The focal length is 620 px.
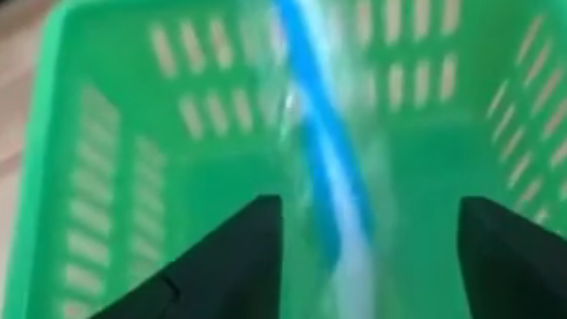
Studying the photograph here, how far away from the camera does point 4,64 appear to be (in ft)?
0.693

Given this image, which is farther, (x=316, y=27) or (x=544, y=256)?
(x=316, y=27)

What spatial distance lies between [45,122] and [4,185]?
7.4 cm

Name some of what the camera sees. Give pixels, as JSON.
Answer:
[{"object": "clear wrapper", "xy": [304, 58]}]

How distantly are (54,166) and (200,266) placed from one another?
0.192 ft

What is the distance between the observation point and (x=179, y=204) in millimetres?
171

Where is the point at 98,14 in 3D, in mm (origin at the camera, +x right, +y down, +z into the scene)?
(-41, -33, 140)

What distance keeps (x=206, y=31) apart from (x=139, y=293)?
0.086 meters

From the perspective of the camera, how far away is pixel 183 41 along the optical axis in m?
0.149

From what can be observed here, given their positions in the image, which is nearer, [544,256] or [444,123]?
[544,256]

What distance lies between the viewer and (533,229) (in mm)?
88

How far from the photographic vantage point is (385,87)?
16.2 cm

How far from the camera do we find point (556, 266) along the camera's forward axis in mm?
76

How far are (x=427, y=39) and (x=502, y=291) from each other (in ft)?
0.263

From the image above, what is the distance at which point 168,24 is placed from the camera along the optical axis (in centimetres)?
14.5

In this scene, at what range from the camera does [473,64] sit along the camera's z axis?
0.155 meters

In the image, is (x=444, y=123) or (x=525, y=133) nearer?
(x=525, y=133)

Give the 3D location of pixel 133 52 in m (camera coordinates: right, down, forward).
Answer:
(-0.035, -0.025, 0.148)
